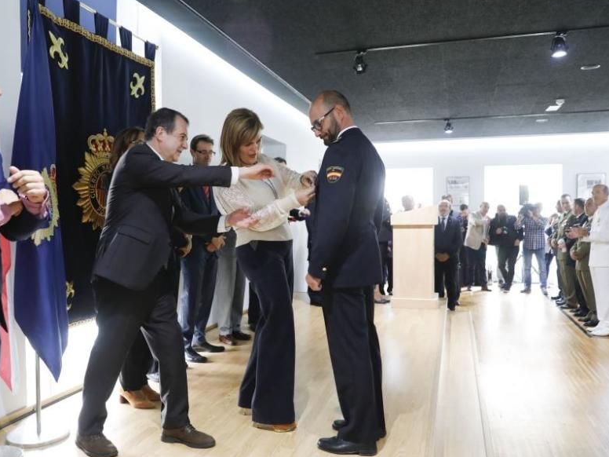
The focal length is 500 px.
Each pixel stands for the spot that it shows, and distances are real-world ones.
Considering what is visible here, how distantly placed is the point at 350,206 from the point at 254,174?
0.46 metres

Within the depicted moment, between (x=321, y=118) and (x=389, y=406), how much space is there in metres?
1.81

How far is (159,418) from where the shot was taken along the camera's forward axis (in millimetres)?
2846

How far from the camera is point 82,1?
357 cm

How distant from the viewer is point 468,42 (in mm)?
5219

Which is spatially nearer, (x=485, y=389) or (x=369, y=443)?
(x=369, y=443)

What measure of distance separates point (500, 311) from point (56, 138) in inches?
256

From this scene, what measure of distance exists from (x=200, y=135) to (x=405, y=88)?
381 cm

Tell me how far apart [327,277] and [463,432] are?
133 centimetres

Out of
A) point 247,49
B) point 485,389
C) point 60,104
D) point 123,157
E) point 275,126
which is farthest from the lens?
point 275,126

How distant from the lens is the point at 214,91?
5.54 m

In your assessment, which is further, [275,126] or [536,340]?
[275,126]

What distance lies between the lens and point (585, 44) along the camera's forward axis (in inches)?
209

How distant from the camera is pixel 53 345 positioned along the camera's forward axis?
248 cm

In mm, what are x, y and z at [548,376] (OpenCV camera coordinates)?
(2105, 1276, 4397)

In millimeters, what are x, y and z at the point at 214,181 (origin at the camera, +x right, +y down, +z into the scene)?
(-395, -205, 2195)

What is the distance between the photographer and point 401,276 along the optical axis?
7.17 metres

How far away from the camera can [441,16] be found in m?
4.55

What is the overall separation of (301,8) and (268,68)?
1819 millimetres

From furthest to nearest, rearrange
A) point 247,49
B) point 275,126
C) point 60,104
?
1. point 275,126
2. point 247,49
3. point 60,104

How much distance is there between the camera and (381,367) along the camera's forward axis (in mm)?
2614

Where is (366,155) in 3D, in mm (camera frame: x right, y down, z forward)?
(289, -345, 2380)
